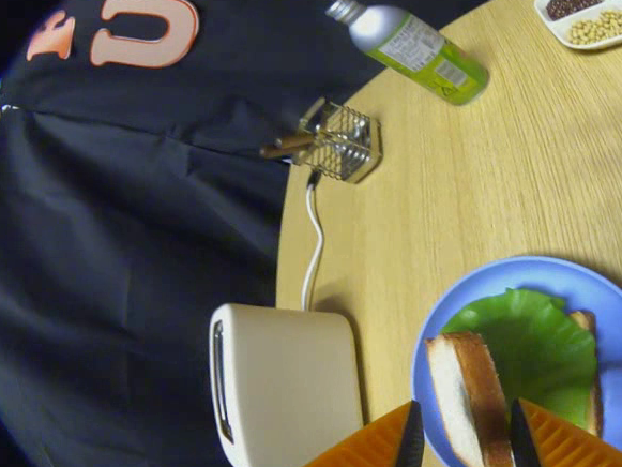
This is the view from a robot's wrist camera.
the spot at (287, 292) vs the spot at (578, 337), which is further away -> the spot at (287, 292)
How far does the camera sit from the spot at (448, 285)? -> 29.6 cm
In terms of distance from the camera, does the spot at (502, 186) exceed the spot at (252, 85)? Write 1 for yes and 0 for no. -> 0
Find the distance between the spot at (373, 54) and the camera. -> 29.3 cm
